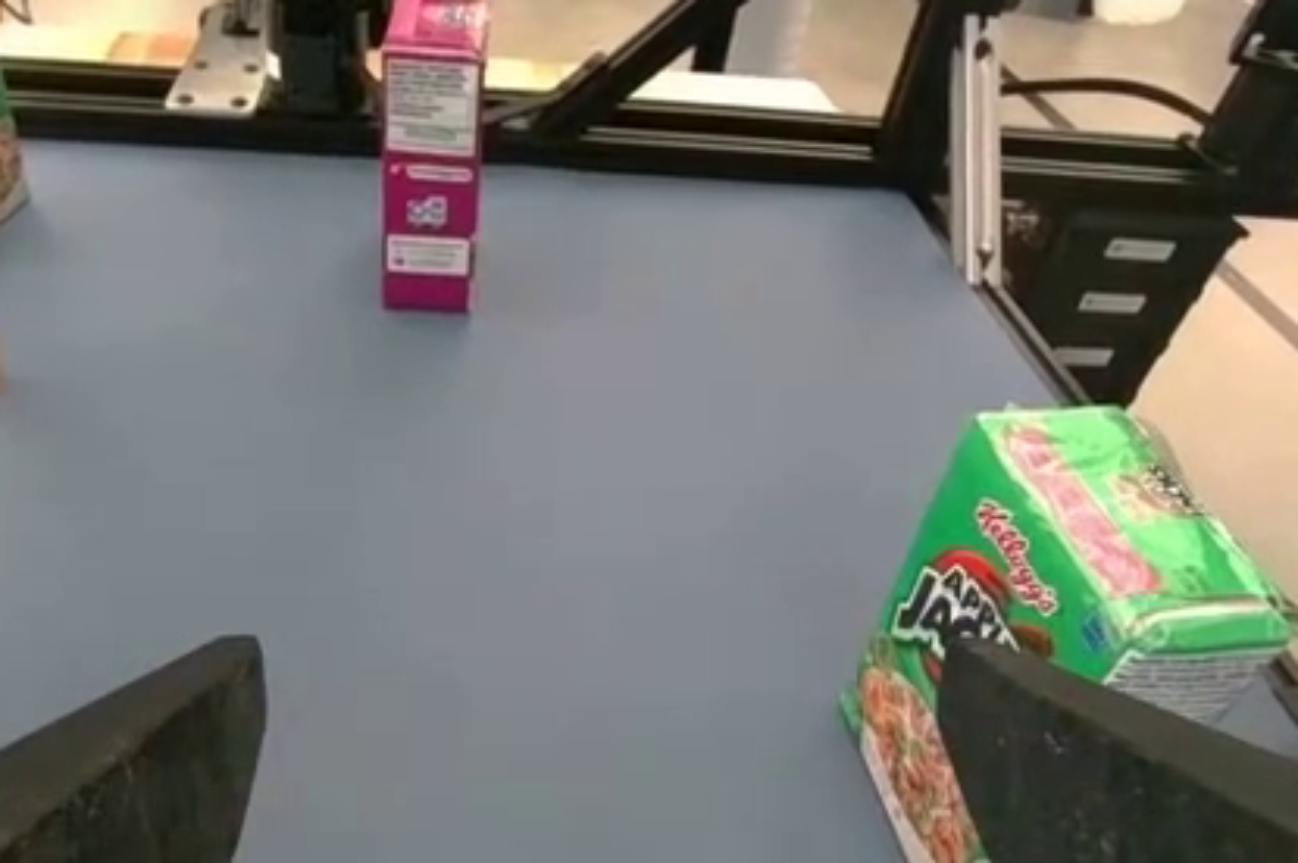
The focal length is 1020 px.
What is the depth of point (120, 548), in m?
0.35
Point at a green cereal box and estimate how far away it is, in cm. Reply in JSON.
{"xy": [1074, 561], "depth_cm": 21.5}
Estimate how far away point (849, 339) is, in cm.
50.1
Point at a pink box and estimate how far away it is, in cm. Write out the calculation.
Pixel: (433, 51)
Endpoints: (384, 149), (481, 154)
Size in pixels = sqrt((481 - 384)**2 + (154 - 149)**2) = 97 px
True size ~ 4.1 cm
Distance = focal length * true size / size in pixels = 1020 * 4.1 / 97 = 43.1 cm
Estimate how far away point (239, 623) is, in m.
0.34
